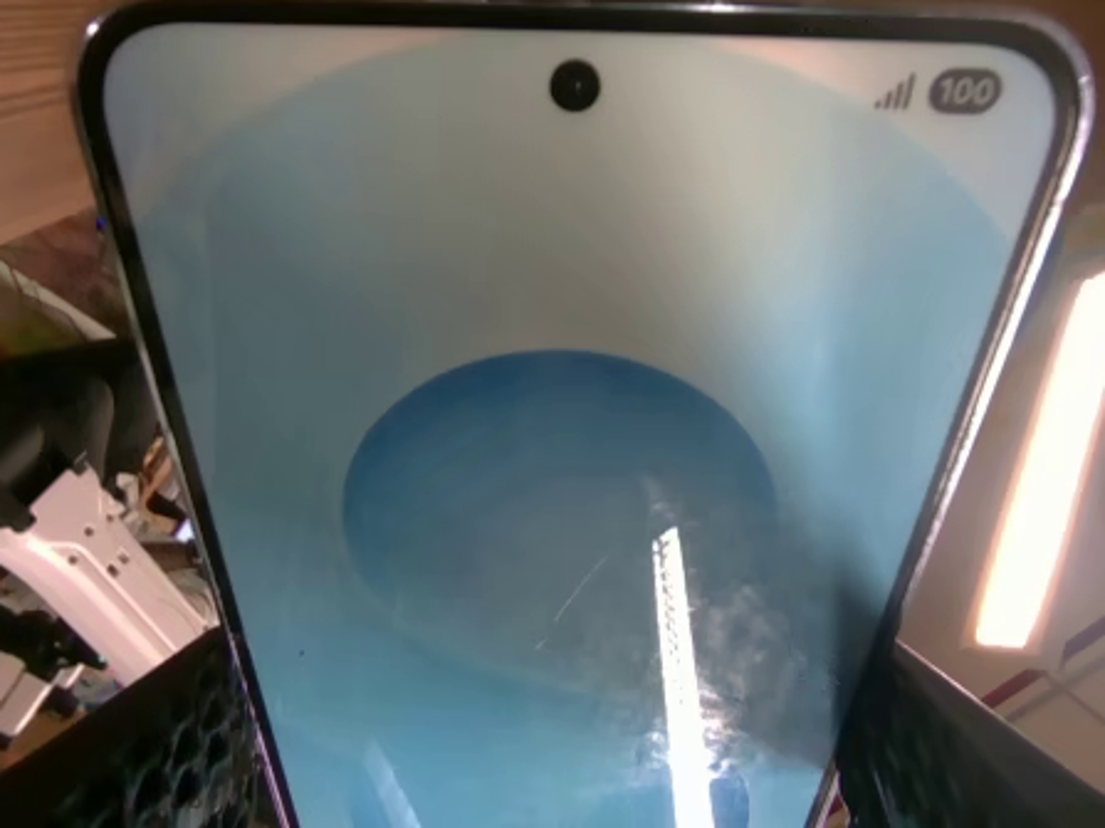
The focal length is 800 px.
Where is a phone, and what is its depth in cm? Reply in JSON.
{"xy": [582, 258], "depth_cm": 6.1}
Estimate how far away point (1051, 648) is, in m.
1.956
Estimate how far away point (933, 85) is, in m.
0.053
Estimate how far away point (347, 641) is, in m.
0.083
